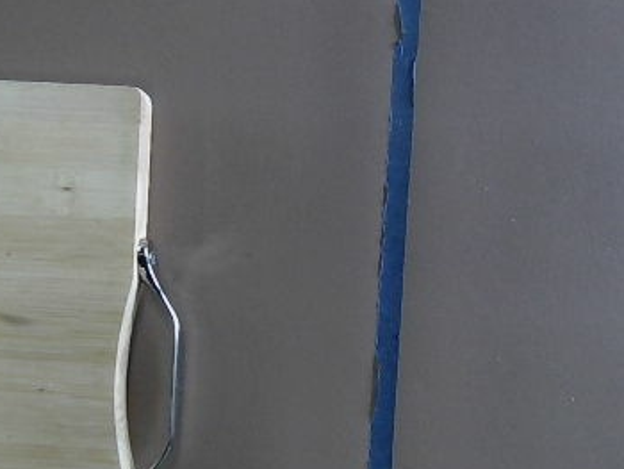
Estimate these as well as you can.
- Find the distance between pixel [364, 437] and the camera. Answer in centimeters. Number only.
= 35.0
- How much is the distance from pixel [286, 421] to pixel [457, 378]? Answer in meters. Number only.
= 0.076
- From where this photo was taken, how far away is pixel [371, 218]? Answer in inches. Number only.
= 14.0
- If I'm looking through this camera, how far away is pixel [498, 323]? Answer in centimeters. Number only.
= 34.9
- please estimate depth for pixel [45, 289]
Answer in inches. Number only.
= 13.7
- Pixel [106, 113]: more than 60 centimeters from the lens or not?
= No.
